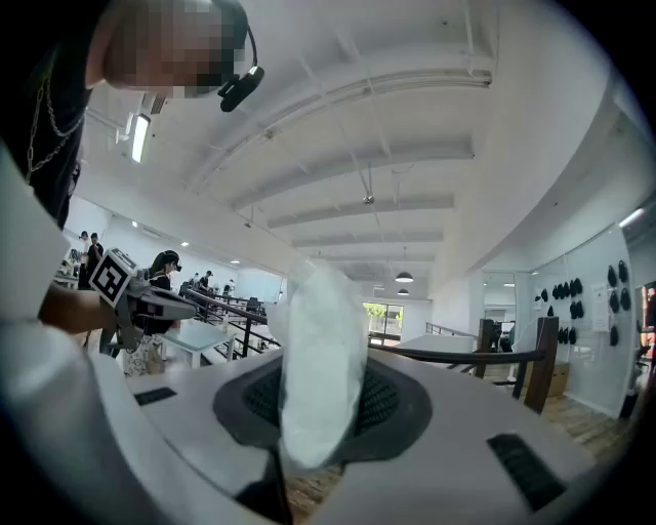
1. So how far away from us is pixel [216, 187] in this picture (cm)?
312.9
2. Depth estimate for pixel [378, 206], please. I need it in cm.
349.2
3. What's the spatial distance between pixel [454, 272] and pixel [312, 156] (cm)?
397.1
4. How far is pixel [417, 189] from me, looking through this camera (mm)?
2766
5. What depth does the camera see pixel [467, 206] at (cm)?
213.8
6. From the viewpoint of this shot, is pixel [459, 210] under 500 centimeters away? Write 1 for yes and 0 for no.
1
